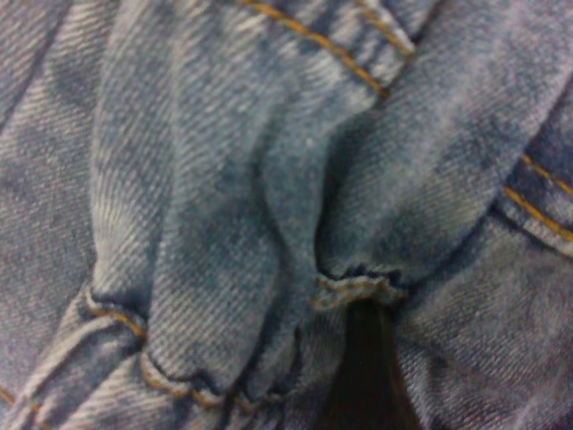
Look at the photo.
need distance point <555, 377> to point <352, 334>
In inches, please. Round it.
2
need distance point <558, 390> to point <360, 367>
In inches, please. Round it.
2
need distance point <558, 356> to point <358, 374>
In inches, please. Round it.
2
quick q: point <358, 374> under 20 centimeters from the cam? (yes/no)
yes
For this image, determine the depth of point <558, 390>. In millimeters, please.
121
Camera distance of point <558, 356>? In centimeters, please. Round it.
12
